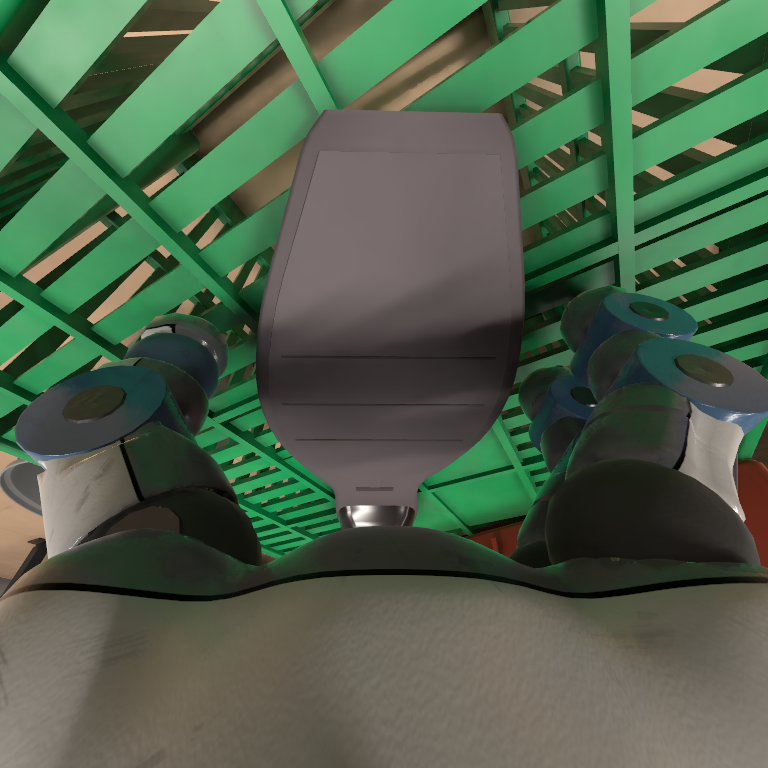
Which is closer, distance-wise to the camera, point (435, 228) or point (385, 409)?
point (435, 228)

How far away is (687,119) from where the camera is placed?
7.9 centimetres

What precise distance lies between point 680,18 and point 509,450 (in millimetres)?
444

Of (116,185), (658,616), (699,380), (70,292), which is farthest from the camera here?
(70,292)

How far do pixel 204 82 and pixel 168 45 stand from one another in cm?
10.8

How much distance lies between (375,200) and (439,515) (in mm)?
218

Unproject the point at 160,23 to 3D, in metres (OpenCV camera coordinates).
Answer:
(-0.075, -0.121, 0.114)

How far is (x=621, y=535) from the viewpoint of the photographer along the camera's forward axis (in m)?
0.043

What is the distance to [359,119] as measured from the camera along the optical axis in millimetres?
72

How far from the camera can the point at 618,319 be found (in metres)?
0.083

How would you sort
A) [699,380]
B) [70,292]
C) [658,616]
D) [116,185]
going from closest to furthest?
1. [658,616]
2. [699,380]
3. [116,185]
4. [70,292]

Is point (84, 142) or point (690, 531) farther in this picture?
point (84, 142)

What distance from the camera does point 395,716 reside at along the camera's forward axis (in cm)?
2.5

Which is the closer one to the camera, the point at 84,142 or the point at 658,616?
the point at 658,616

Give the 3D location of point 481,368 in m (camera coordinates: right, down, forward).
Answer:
(0.029, -0.005, 0.103)

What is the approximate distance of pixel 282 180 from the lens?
405mm

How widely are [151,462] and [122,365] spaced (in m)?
0.034

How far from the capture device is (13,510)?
107.1 centimetres

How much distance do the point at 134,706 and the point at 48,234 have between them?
0.404 ft

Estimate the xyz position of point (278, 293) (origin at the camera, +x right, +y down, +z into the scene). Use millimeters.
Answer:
(-28, -24, 90)

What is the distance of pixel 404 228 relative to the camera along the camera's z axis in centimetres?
8.2

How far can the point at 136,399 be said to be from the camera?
0.237 ft

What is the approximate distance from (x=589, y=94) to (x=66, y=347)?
181 millimetres
